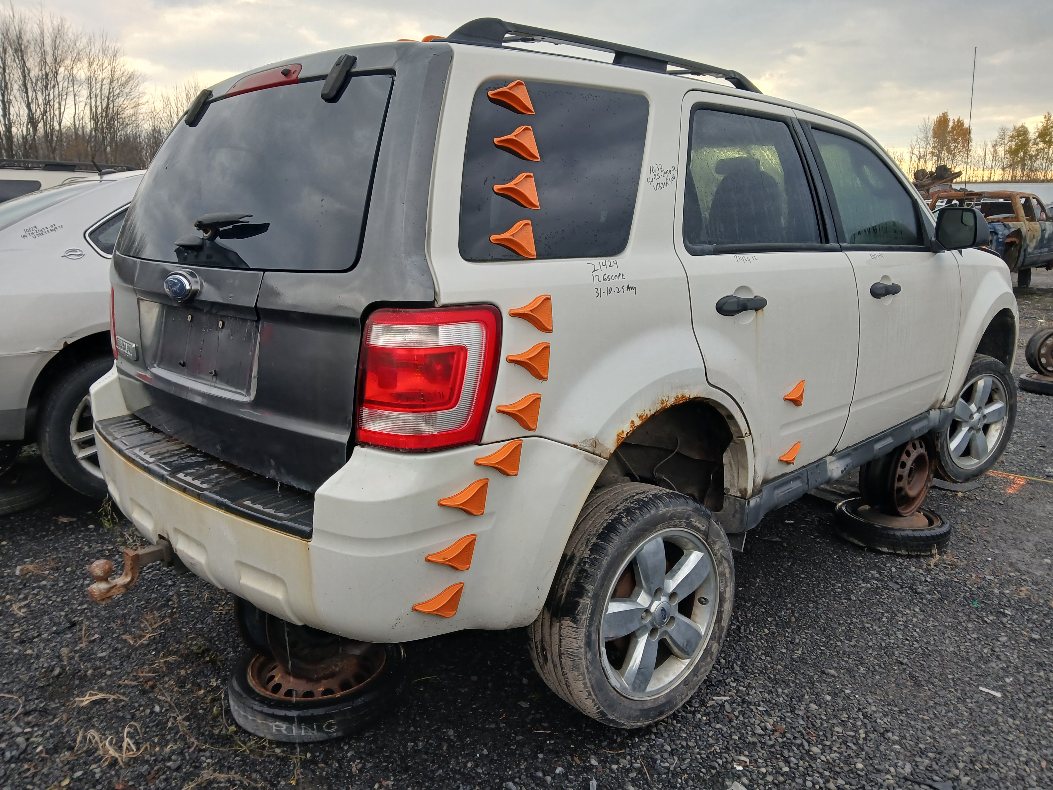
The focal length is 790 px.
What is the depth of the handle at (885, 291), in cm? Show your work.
Endpoints: (869, 292), (900, 285)
Physical size ≈ 10.4 cm
Apparent size = √((900 - 869)² + (292 - 285)²) = 32 px
Depth = focal length · physical size / apparent size = 790 · 10.4 / 32 = 256.8 cm
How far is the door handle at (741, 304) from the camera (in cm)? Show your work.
Endpoints: (715, 305), (766, 305)
Physical size ≈ 13.6 cm
Apparent size = 766 - 715 = 51 px
Depth = focal length · physical size / apparent size = 790 · 13.6 / 51 = 210.7 cm
